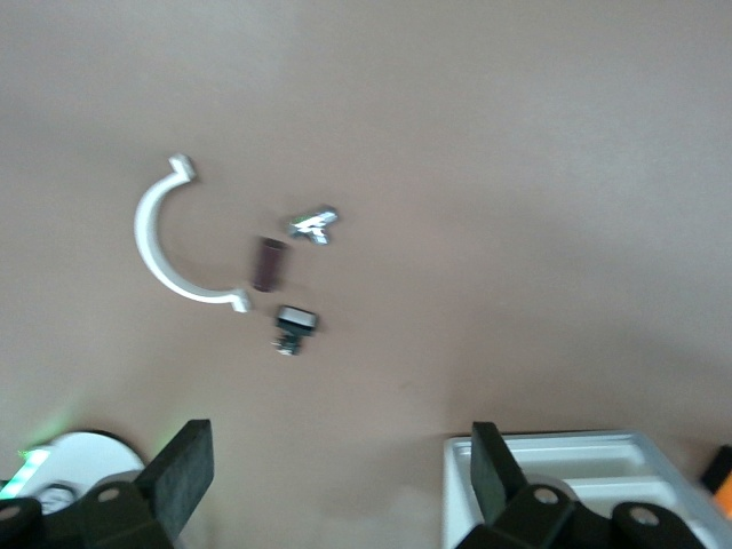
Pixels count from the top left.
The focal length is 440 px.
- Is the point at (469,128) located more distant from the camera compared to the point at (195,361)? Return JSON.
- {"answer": false}
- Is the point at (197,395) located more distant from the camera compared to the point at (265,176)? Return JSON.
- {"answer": true}
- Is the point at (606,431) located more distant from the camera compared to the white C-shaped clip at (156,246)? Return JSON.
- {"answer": true}
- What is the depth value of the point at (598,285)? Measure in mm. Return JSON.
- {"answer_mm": 568}
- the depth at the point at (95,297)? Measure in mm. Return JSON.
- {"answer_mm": 579}
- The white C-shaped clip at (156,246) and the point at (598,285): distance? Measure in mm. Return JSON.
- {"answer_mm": 563}
